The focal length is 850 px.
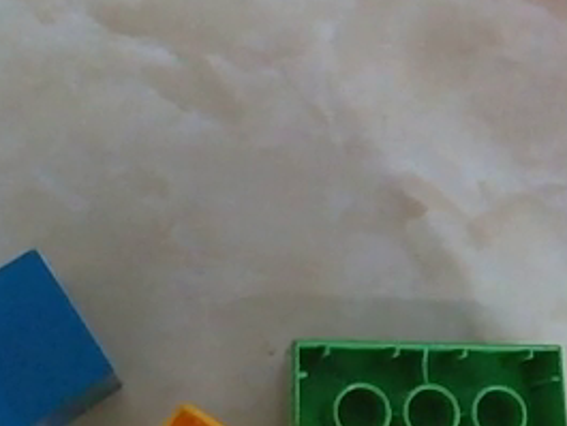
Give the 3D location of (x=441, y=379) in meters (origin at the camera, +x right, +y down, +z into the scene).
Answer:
(0.037, 0.039, 0.198)

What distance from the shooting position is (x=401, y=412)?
0.624 ft

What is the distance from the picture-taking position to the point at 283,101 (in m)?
0.233

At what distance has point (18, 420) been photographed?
17.0 cm

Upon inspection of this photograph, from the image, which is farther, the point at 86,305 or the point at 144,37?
the point at 144,37

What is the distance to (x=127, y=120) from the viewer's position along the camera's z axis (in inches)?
8.89

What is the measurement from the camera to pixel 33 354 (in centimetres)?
17.4

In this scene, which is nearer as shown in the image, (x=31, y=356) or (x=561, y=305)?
(x=31, y=356)

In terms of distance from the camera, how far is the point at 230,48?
0.236 m

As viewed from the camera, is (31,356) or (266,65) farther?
(266,65)

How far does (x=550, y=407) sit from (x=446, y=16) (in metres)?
0.117

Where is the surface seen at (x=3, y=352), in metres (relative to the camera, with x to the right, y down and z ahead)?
(-0.058, 0.029, 0.174)

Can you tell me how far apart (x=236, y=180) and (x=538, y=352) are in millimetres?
87

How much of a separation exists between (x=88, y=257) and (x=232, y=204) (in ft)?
0.128

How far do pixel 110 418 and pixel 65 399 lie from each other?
3.3 cm

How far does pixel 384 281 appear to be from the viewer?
0.220 meters

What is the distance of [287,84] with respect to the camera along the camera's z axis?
0.235 metres

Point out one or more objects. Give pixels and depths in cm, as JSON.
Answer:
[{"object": "green brick", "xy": [426, 414], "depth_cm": 19.6}, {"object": "table", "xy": [52, 3], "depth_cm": 23.4}]
